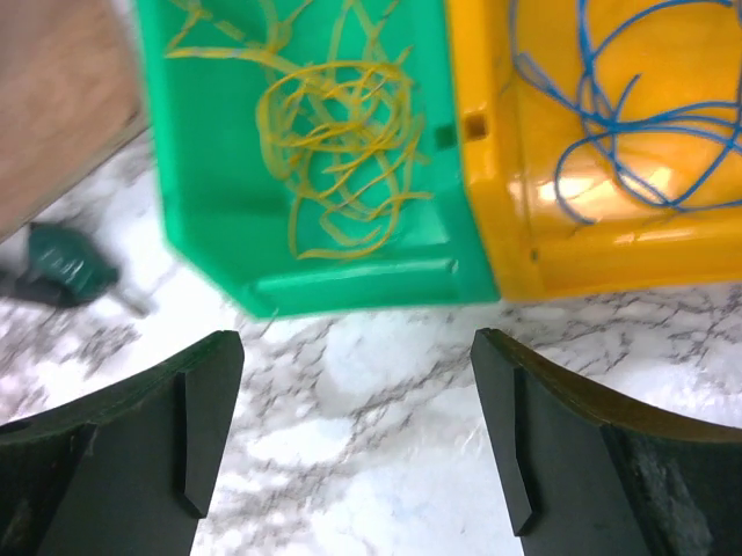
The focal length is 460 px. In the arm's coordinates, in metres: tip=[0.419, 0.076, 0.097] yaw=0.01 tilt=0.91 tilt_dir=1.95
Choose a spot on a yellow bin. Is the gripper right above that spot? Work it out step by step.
Yellow bin: pixel (638, 211)
Where the gripper would land: (430, 313)
Error right in the image ~ 0.087 m
Error up in the image ~ 0.045 m
Image right, in the arm's axes = (cos(yaw), sin(yaw)) = (cos(0.01), sin(0.01)) = (1.000, 0.010)
Image up, in the arm's axes = (-sin(yaw), cos(yaw)) = (-0.010, 1.000)
Move = error right * image right + error up * image up = 0.087 * (1.000, 0.010) + 0.045 * (-0.010, 1.000) = (0.087, 0.046) m
Goal = tip + move = (0.419, 0.076) + (0.087, 0.046) = (0.506, 0.122) m
Length of the move = sqrt(0.087**2 + 0.046**2) = 0.098 m
Lined up (within 0.02 m)? 0.098 >= 0.02, so no
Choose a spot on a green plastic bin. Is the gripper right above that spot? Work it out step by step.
Green plastic bin: pixel (225, 207)
Where the gripper would land: (430, 313)
Error right in the image ~ -0.076 m
Error up in the image ~ 0.050 m
Image right, in the arm's axes = (cos(yaw), sin(yaw)) = (cos(0.01), sin(0.01)) = (1.000, 0.010)
Image up, in the arm's axes = (-sin(yaw), cos(yaw)) = (-0.010, 1.000)
Move = error right * image right + error up * image up = -0.076 * (1.000, 0.010) + 0.050 * (-0.010, 1.000) = (-0.076, 0.049) m
Goal = tip + move = (0.419, 0.076) + (-0.076, 0.049) = (0.343, 0.125) m
Length of the move = sqrt((-0.076)**2 + 0.049**2) = 0.090 m
Lined up (within 0.02 m)? 0.090 >= 0.02, so no
